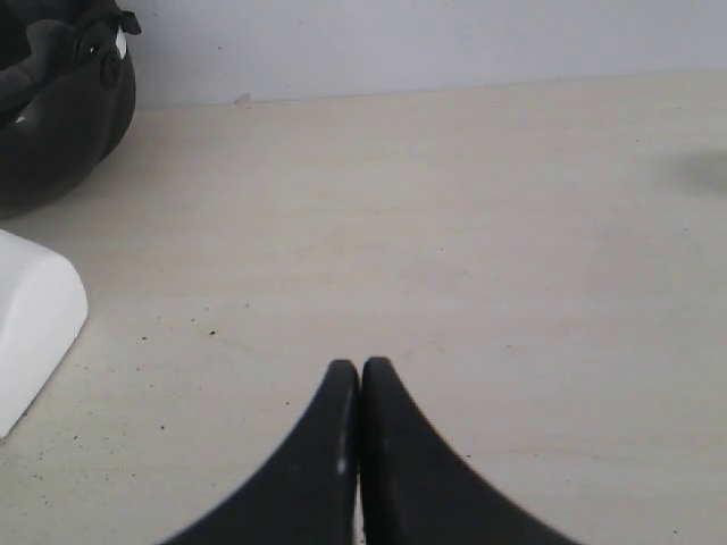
lens-to-helmet at pixel <51, 119> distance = 428 millimeters
point-to-point distance the point at <427, 137>–the helmet at pixel <51, 119> = 334 millimeters
camera range to the point at <427, 137> = 569 millimeters
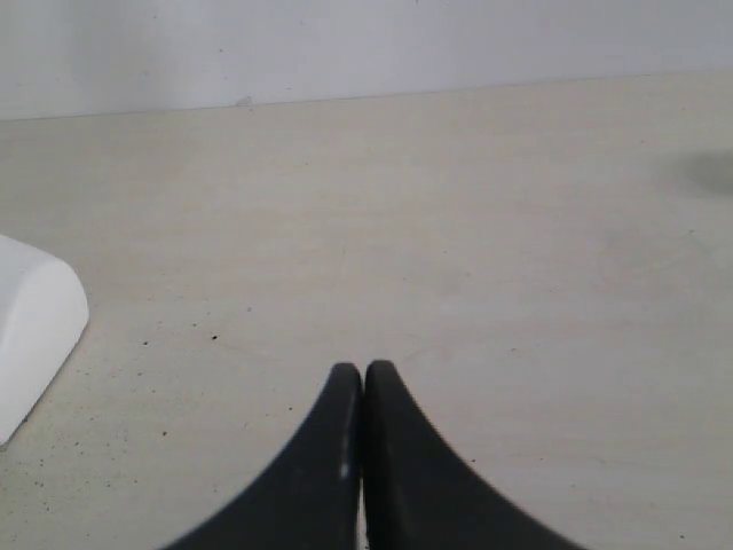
lens-to-table at pixel <515, 229> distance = 435 millimeters
point-to-point distance the point at <274, 21>–the table at pixel <515, 229> = 362 millimeters
camera range to the point at <274, 21> = 613 millimeters
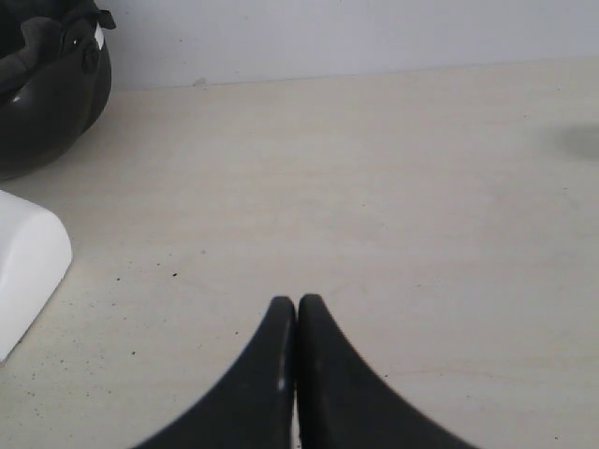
lens-to-point at <212, 269> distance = 376 millimeters
point-to-point distance the helmet at pixel <47, 94>–the point at <141, 177> = 119 millimeters
camera range to the helmet at pixel <47, 94> = 432 millimeters
